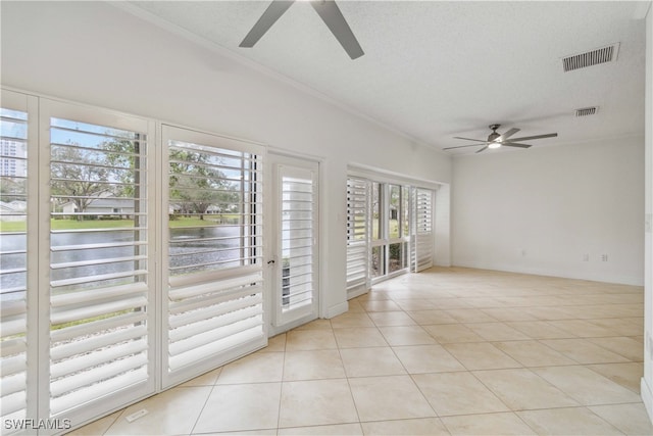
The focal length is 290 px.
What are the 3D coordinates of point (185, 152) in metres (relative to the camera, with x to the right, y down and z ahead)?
(-1.10, -0.51, 2.25)

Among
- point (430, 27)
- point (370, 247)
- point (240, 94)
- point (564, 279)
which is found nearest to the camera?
point (430, 27)

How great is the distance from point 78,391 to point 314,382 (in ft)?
5.09

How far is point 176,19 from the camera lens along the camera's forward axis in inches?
83.7

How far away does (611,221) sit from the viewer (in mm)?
5473

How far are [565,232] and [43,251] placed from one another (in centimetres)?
779

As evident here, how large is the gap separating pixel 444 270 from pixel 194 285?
5.85m

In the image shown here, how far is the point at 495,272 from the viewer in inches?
256

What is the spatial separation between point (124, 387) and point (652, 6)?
428 centimetres

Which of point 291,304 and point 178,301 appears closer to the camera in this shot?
point 178,301

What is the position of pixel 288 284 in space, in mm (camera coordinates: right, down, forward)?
(-423, 734, 3193)

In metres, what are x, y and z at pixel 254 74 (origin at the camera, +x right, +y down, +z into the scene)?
(-0.69, -1.37, 2.76)

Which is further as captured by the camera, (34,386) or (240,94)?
(240,94)

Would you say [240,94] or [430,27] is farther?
[240,94]

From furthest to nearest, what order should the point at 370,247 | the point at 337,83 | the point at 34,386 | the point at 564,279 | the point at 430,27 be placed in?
1. the point at 564,279
2. the point at 370,247
3. the point at 337,83
4. the point at 430,27
5. the point at 34,386

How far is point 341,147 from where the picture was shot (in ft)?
12.3

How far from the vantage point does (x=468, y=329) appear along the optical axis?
333cm

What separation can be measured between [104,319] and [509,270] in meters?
7.27

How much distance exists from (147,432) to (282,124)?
2.67 m

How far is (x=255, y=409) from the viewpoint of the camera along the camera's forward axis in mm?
1945

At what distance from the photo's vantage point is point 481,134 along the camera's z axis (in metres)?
5.15

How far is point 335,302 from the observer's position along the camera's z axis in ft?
12.3

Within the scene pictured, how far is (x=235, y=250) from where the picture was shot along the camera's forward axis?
2.64 m
